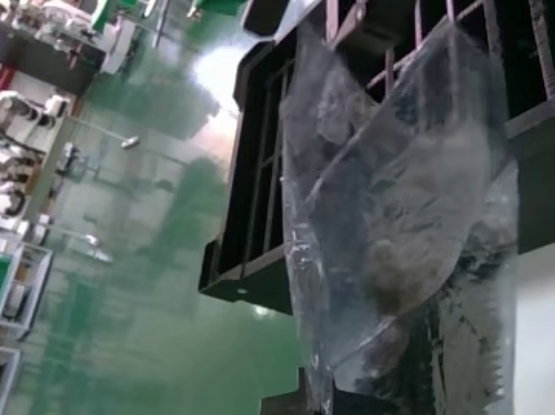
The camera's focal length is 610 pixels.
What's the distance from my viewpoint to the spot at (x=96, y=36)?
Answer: 653.0 cm
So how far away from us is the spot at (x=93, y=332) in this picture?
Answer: 450.4 cm
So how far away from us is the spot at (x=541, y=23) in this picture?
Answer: 41.2 cm
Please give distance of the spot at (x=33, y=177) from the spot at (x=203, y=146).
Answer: 177.4 cm
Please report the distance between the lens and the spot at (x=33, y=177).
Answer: 485.5 cm
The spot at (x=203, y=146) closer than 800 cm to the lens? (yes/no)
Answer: yes
